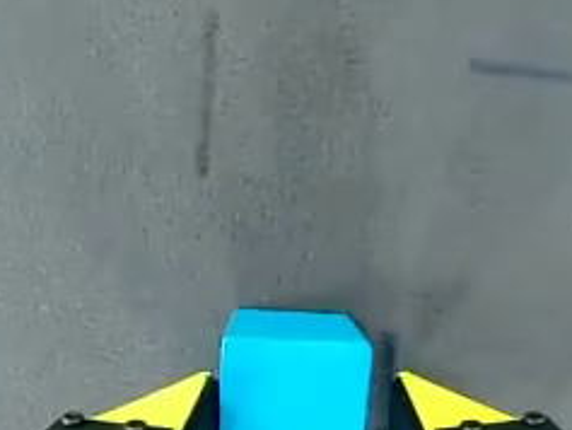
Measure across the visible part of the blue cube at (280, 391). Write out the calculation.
Real span ≈ 2.9 cm
Edge pixels: (220, 391), (368, 391)
Span in the image = 368 - 220 = 148 px
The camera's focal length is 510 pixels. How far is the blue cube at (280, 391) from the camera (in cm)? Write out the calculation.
Distance = focal length · real span / span in the image = 510 · 2.9 / 148 = 10.0 cm
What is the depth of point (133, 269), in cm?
12.1
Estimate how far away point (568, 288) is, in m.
0.13
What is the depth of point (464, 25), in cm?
12.9
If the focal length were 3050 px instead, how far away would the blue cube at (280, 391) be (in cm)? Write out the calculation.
Distance = focal length · real span / span in the image = 3050 · 2.9 / 148 = 59.8 cm
